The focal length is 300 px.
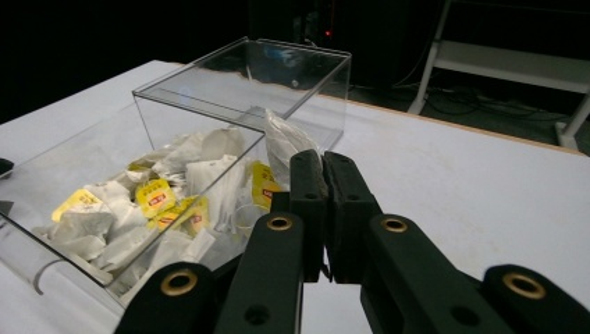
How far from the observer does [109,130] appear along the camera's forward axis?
27.2cm

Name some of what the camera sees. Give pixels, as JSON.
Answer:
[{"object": "tea bag", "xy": [283, 144]}]

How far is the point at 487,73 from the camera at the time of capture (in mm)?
1569

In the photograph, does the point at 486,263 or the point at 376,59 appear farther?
the point at 376,59

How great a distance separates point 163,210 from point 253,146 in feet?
0.33

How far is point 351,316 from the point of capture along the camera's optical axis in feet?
0.76

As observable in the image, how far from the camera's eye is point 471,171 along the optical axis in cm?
36.0

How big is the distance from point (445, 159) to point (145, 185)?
341 mm

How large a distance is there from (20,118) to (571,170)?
775 millimetres

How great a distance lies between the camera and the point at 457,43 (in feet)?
5.58

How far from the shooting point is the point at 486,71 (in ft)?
5.14

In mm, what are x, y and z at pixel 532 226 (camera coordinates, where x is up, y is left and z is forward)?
(-59, -235, 296)

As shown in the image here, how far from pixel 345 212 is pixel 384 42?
1.62m

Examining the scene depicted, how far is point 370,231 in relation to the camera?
0.07 meters

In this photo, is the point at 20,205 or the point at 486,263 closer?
the point at 20,205

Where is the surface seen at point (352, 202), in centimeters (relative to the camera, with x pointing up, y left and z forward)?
(-0.9, -1.5, 7.8)

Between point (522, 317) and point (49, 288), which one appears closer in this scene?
point (522, 317)

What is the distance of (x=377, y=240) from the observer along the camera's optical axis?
0.07 metres
